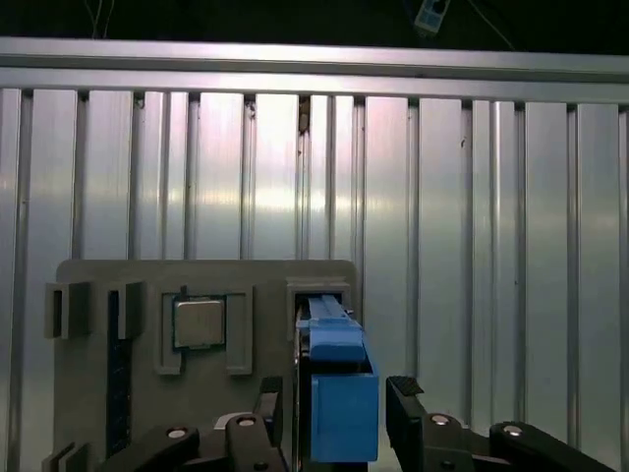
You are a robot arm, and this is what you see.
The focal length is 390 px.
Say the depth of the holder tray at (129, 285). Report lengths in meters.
0.26m

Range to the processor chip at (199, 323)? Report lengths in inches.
11in

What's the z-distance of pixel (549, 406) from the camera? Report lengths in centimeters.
29cm

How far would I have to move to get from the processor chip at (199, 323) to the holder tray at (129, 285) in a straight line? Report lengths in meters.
0.05m

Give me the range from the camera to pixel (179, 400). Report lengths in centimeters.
28cm

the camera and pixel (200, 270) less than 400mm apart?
Yes

